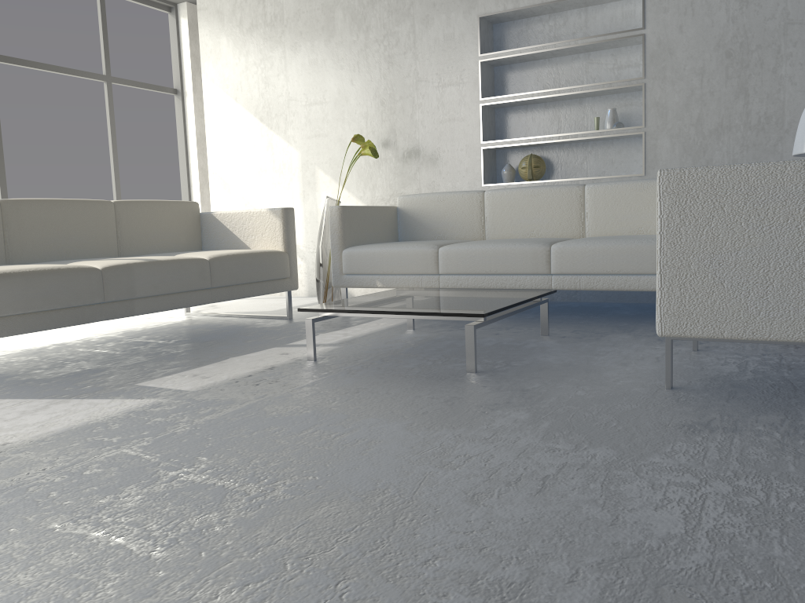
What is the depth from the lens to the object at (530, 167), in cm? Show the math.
Edges: (518, 167), (545, 167)
Physical size across the view ≈ 16.2 cm
Size in pixels = 545 − 518 = 27 px
Focal length ≈ 700 px
Depth = focal length × physical size ÷ size in pixels = 700 × 16.2 ÷ 27 = 420.0 cm
